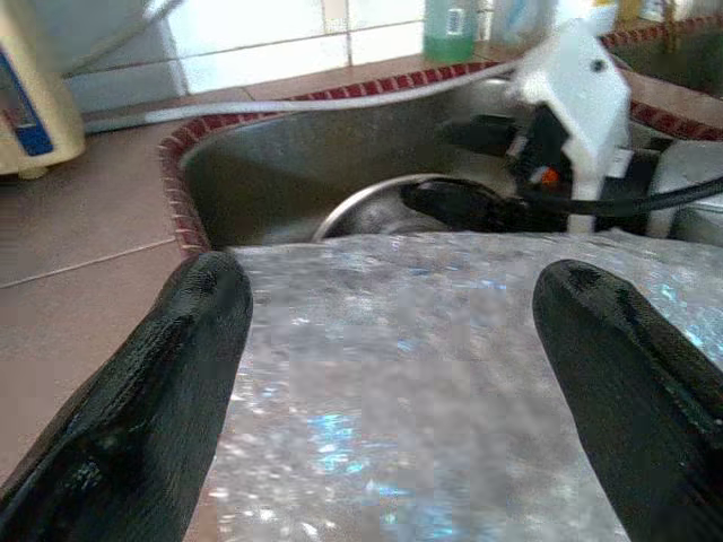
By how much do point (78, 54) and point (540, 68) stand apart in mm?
424

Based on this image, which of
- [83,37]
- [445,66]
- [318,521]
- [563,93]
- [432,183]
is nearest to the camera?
[318,521]

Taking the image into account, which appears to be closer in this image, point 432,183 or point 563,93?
point 563,93

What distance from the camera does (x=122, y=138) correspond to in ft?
1.30

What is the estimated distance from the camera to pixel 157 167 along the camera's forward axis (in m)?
0.35

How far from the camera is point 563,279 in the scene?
95mm

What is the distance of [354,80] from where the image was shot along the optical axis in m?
0.50

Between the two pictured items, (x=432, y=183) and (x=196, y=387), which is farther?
(x=432, y=183)

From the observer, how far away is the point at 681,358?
2.62 inches

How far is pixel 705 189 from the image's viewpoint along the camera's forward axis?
0.17 metres

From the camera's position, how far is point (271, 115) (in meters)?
0.45

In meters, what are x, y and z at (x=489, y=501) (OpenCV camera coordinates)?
(0.033, 0.062, 0.121)

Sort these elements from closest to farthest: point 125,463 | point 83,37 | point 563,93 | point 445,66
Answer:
point 125,463 < point 563,93 < point 83,37 < point 445,66

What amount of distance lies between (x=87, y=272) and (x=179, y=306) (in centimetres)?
22.1

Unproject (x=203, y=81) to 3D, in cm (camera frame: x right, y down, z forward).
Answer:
(-17.0, -19.9, 48.1)

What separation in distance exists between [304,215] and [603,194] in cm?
35.5

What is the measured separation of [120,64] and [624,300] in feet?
1.64

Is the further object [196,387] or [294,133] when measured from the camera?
[294,133]

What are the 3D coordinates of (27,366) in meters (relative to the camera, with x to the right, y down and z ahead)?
(-0.154, 0.044, 0.208)

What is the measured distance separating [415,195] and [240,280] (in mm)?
209

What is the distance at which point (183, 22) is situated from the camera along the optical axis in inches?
17.50

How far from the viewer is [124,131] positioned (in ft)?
1.33

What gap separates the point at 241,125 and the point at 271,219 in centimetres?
10.2
